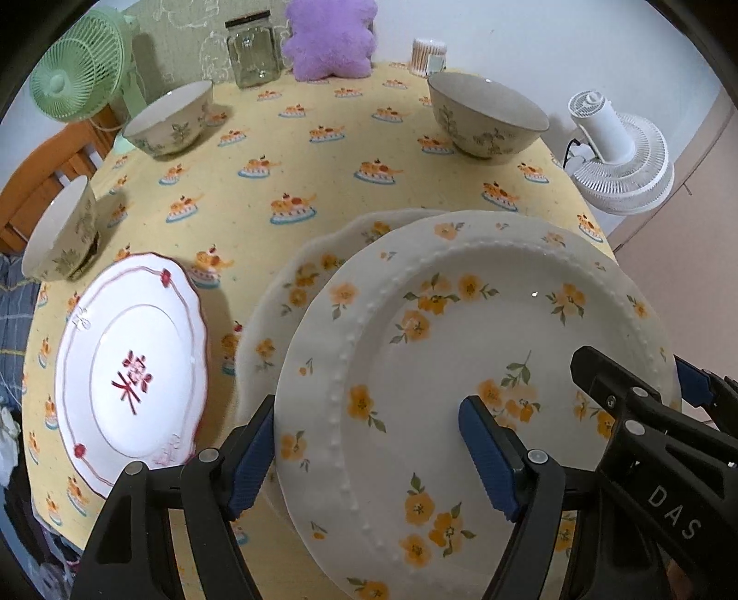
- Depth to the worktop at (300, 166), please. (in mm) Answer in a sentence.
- In this image, the depth of the worktop at (300, 166) is roughly 228 mm.
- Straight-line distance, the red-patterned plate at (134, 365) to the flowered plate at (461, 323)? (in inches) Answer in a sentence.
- Between the red-patterned plate at (134, 365) and the flowered plate at (461, 323), the distance is 8.7 in.
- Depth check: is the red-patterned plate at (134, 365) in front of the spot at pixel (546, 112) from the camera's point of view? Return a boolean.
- True
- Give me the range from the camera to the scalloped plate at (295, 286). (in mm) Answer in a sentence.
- The z-distance from the camera to the scalloped plate at (295, 286) is 150 mm.
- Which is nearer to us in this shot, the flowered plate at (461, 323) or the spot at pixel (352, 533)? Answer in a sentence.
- Between the spot at pixel (352, 533) and the flowered plate at (461, 323), the nearer to the camera turns out to be the spot at pixel (352, 533).
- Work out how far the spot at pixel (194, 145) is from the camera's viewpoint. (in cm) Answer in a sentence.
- The range from the camera to the spot at pixel (194, 145) is 25.0 cm.
